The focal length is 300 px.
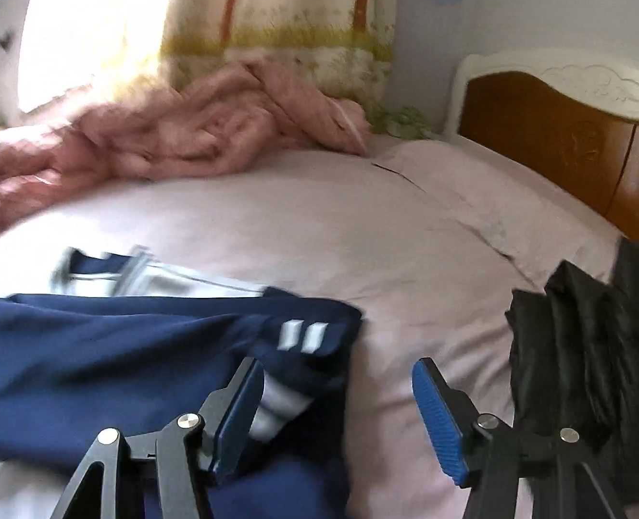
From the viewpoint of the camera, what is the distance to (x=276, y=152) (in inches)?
29.34

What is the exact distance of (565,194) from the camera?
49.6 centimetres

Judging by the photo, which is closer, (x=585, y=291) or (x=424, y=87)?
(x=585, y=291)

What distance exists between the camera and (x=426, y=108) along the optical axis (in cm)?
114.1

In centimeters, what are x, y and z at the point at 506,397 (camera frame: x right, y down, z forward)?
(16.5, 11.9, 20.2)

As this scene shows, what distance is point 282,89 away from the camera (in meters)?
0.733

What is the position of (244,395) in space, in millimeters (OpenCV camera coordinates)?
(-25, 43, 86)

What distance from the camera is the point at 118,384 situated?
0.593 feet

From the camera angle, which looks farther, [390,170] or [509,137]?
[509,137]

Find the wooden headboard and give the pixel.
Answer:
(579, 144)

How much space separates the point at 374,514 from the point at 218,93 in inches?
33.22

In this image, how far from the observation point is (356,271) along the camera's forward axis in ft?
1.127

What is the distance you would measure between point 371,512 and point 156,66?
1.318 metres

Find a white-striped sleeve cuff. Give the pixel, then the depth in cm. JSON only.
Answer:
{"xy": [300, 337], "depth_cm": 22.8}

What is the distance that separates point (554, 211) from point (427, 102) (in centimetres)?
99.8

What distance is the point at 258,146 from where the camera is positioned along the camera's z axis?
60.6cm

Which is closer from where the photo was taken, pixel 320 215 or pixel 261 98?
pixel 320 215

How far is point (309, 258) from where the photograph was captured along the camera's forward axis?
36.1 cm

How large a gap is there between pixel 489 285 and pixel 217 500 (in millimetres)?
370
